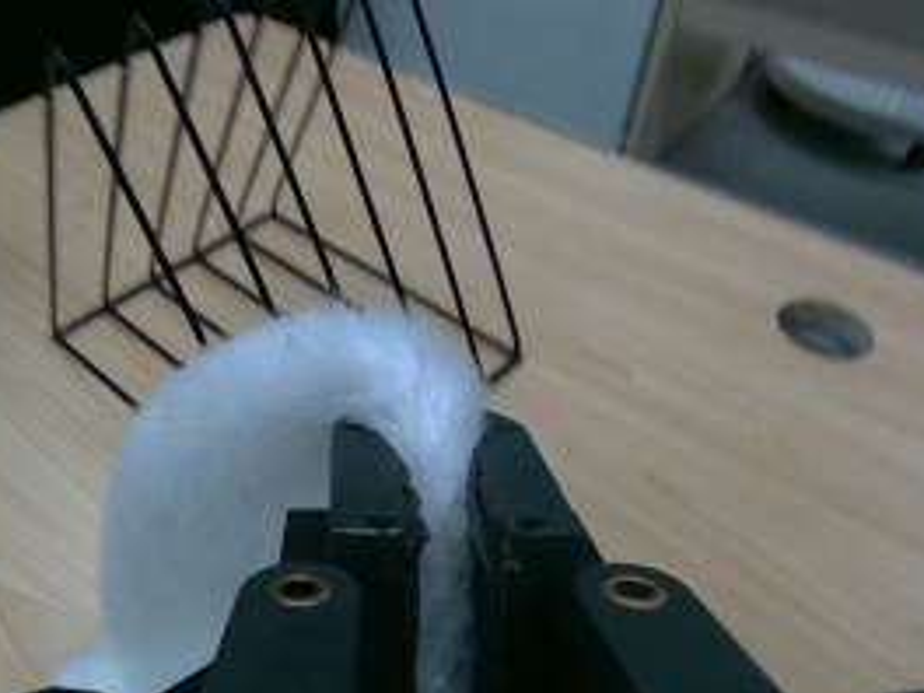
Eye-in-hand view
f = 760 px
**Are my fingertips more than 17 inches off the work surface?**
no

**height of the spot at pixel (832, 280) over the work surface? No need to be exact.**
0 inches

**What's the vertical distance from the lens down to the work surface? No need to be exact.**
11 inches

